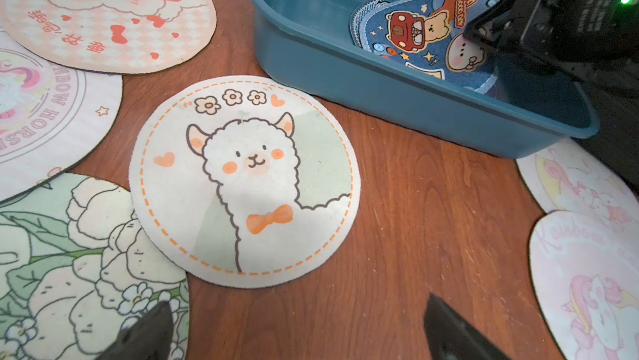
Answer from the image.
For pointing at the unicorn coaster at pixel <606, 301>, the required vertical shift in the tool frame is down.
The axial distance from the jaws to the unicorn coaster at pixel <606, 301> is 9.1 cm.
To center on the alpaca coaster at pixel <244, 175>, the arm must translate left.
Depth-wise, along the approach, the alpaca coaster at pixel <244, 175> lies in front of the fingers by 10.9 cm.
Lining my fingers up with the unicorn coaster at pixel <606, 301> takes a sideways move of 27.7 cm right.
